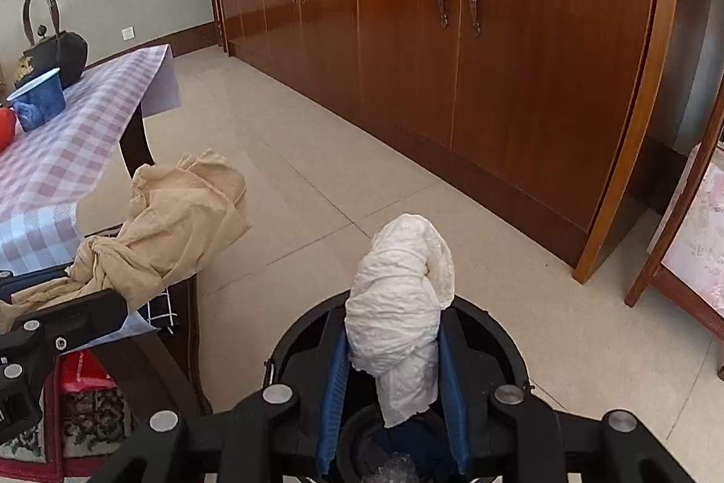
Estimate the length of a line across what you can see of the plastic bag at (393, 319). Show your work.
True size ≈ 2.7 cm
Edge pixels: (345, 312), (438, 327)
Apparent size = √((438 - 345)² + (327 - 312)²) = 94 px
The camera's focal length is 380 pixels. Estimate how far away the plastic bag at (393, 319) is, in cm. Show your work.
Distance from the camera = focal length × true size / apparent size = 380 × 2.7 / 94 = 10.9 cm
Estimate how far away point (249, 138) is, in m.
1.20
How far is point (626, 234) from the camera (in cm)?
80.0
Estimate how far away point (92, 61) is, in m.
1.87
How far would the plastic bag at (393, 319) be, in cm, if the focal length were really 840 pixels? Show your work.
Distance from the camera = focal length × true size / apparent size = 840 × 2.7 / 94 = 24.1 cm
